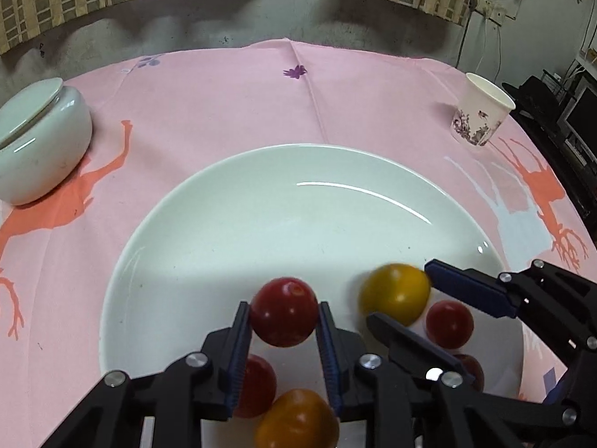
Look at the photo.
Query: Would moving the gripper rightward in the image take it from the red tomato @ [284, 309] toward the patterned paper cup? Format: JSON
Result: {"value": "yes"}
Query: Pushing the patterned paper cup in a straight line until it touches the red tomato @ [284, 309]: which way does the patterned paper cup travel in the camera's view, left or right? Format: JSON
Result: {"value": "left"}
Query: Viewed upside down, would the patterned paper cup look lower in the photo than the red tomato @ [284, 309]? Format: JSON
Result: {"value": "yes"}
